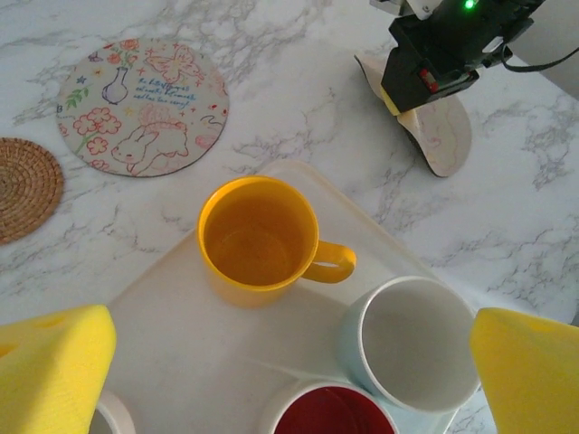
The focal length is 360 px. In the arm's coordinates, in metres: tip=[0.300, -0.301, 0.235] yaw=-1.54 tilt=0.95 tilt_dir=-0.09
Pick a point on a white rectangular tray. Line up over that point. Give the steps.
White rectangular tray: at (200, 363)
Going straight down, the gripper lands at: (248, 359)
Offset right in the picture ≈ -0.038 m
Offset up in the picture ≈ -0.005 m
Picture right, in the arm's axes = (cos(yaw), sin(yaw)) = (cos(-1.54), sin(-1.54)) = (0.031, -1.000)
Picture up, in the arm's axes = (-sin(yaw), cos(yaw)) = (1.000, 0.031)
Move = offset right × picture right + offset up × picture up = -0.038 × (0.031, -1.000) + (-0.005) × (1.000, 0.031) = (-0.006, 0.038) m
New position = tip + move = (0.300, -0.301) + (-0.006, 0.038) = (0.294, -0.263) m
Distance to move = √((-0.006)² + 0.038²) = 0.038 m
Lined up to begin with (within 0.02 m)? 0.038 ≥ 0.02, so no
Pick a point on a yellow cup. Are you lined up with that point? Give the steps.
Yellow cup: at (258, 232)
Going straight down, the gripper lands at: (248, 359)
Offset right in the picture ≈ 0.002 m
Offset up in the picture ≈ 0.108 m
Picture right, in the arm's axes = (cos(yaw), sin(yaw)) = (cos(-1.54), sin(-1.54)) = (0.031, -1.000)
Picture up, in the arm's axes = (-sin(yaw), cos(yaw)) = (1.000, 0.031)
Move = offset right × picture right + offset up × picture up = 0.002 × (0.031, -1.000) + 0.108 × (1.000, 0.031) = (0.108, 0.001) m
New position = tip + move = (0.300, -0.301) + (0.108, 0.001) = (0.408, -0.300) m
Distance to move = √(0.108² + 0.001²) = 0.108 m
Lined up (within 0.02 m)? 0.108 ≥ 0.02, so no
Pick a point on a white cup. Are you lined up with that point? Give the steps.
White cup: at (403, 344)
Going straight down, the gripper lands at: (248, 359)
Offset right in the picture ≈ 0.128 m
Offset up in the picture ≈ 0.014 m
Picture right, in the arm's axes = (cos(yaw), sin(yaw)) = (cos(-1.54), sin(-1.54)) = (0.031, -1.000)
Picture up, in the arm's axes = (-sin(yaw), cos(yaw)) = (1.000, 0.031)
Move = offset right × picture right + offset up × picture up = 0.128 × (0.031, -1.000) + 0.014 × (1.000, 0.031) = (0.018, -0.128) m
New position = tip + move = (0.300, -0.301) + (0.018, -0.128) = (0.318, -0.429) m
Distance to move = √(0.018² + (-0.128)²) = 0.129 m
Lined up (within 0.02 m)? 0.129 ≥ 0.02, so no
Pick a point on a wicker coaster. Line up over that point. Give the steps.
Wicker coaster: at (31, 174)
Going straight down, the gripper lands at: (248, 359)
Offset right in the picture ≈ -0.209 m
Offset up in the picture ≈ 0.153 m
Picture right, in the arm's axes = (cos(yaw), sin(yaw)) = (cos(-1.54), sin(-1.54)) = (0.031, -1.000)
Picture up, in the arm's axes = (-sin(yaw), cos(yaw)) = (1.000, 0.031)
Move = offset right × picture right + offset up × picture up = -0.209 × (0.031, -1.000) + 0.153 × (1.000, 0.031) = (0.147, 0.214) m
New position = tip + move = (0.300, -0.301) + (0.147, 0.214) = (0.447, -0.087) m
Distance to move = √(0.147² + 0.214²) = 0.260 m
Lined up to begin with (within 0.02 m)? 0.260 ≥ 0.02, so no
